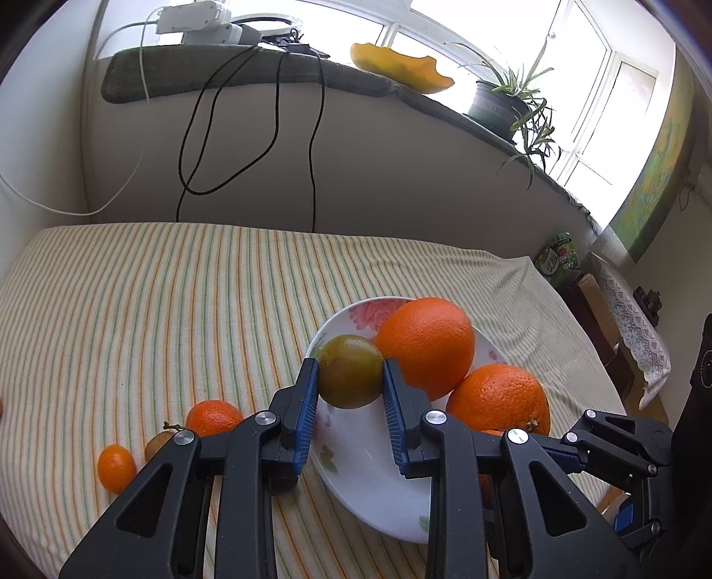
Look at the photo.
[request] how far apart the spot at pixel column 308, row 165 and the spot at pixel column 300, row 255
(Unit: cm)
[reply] 19.1
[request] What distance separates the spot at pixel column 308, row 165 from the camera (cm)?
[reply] 37.2
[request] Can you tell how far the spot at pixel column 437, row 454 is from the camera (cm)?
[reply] 6.6
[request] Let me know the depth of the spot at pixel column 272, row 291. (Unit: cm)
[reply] 21.9
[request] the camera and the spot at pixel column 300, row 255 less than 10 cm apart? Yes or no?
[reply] no
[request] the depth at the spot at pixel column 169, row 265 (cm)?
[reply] 19.9
